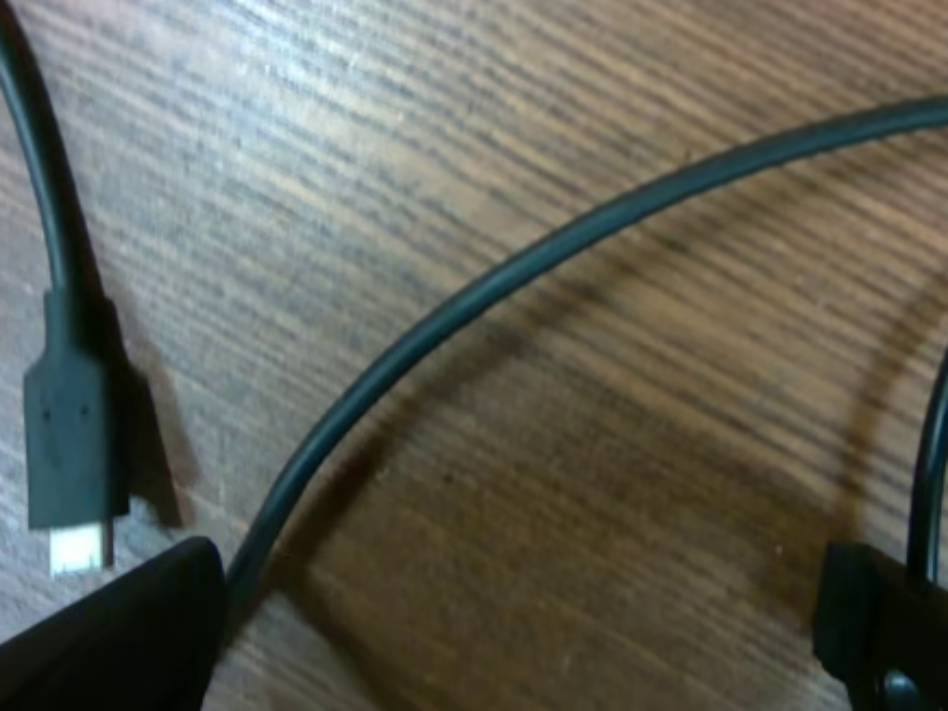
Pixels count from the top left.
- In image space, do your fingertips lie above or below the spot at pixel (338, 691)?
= above
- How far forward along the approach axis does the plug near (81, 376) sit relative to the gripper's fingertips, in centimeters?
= 1.5
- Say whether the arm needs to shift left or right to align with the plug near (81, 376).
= left
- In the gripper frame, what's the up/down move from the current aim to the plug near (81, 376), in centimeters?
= 2.2 up
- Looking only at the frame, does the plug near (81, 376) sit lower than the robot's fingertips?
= no
